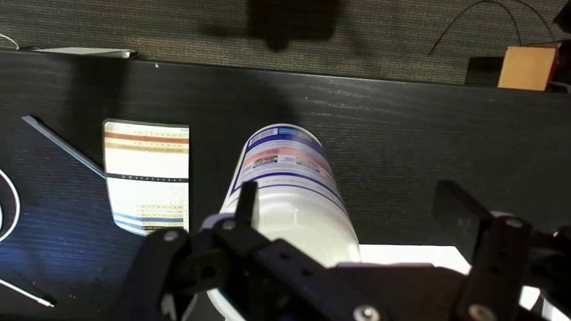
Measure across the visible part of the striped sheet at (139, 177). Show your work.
Actual size: about 10.1 cm
Edges: (106, 177), (188, 177)
Size in pixels = 188 - 106 = 82 px
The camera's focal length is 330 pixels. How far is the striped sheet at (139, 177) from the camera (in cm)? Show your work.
Depth = focal length * actual size / size in pixels = 330 * 10.1 / 82 = 40.6 cm
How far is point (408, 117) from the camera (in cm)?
39.2
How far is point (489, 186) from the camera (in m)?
0.423
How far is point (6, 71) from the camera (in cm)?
36.7
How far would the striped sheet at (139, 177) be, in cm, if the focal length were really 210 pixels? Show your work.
Depth = focal length * actual size / size in pixels = 210 * 10.1 / 82 = 25.9 cm
